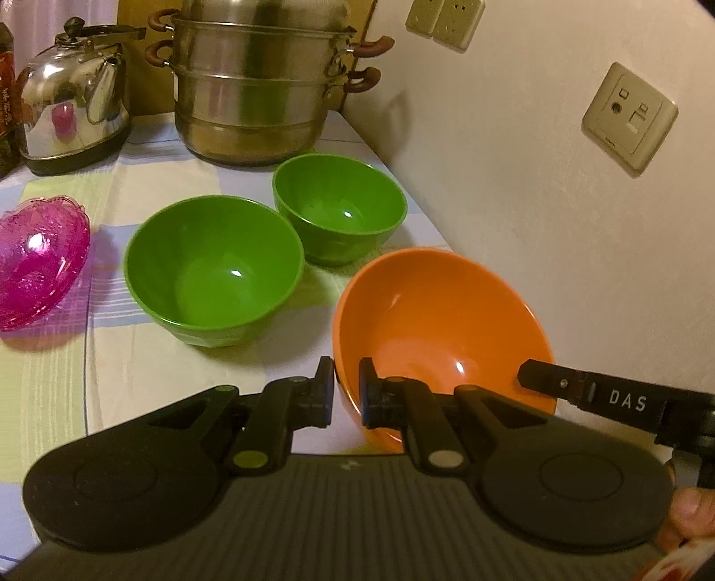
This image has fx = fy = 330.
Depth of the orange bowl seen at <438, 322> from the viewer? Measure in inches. ~9.3 inches
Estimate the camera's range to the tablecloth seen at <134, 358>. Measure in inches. ~9.8 inches
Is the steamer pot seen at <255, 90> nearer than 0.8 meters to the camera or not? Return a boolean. true
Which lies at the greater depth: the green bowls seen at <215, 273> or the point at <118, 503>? the green bowls seen at <215, 273>
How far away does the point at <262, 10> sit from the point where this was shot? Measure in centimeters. ~30.0 centimeters
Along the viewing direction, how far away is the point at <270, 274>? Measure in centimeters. ~30.2 centimeters
